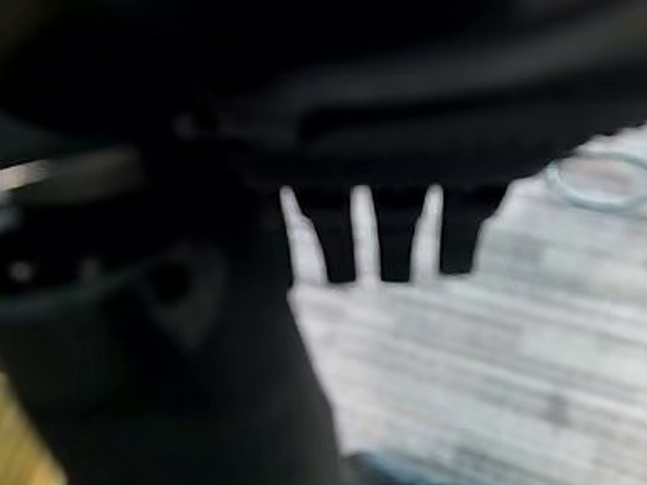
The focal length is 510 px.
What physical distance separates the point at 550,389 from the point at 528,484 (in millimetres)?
103

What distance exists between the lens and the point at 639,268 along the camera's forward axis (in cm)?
53.3

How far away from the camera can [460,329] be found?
1.915 feet

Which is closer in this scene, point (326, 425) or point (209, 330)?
point (209, 330)

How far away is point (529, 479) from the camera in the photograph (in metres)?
0.503

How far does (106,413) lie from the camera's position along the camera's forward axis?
0.084 meters

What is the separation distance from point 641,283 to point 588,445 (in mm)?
188

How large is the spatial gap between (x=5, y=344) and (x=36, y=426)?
17 millimetres

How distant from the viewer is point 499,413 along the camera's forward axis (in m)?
0.536

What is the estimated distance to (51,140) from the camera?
0.068m

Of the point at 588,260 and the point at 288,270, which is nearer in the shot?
the point at 288,270

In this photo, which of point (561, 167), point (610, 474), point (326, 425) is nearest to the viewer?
point (326, 425)

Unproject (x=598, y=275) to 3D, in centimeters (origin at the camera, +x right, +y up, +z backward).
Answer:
(31.6, -3.6, -54.6)

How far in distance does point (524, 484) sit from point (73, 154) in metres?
0.565

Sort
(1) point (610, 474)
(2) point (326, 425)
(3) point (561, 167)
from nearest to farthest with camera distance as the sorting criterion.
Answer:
(2) point (326, 425) → (1) point (610, 474) → (3) point (561, 167)

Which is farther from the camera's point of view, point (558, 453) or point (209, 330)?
point (558, 453)

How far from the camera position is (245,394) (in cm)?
8.8

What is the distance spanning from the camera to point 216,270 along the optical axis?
0.080m

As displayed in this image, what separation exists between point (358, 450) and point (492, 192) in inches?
21.53

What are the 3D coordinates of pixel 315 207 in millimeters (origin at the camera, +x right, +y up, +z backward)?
(-1, 6, -97)

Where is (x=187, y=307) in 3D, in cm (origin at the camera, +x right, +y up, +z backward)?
(-2.0, -1.0, -7.9)

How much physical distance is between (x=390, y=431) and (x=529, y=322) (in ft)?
0.679

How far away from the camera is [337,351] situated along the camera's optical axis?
0.631 m
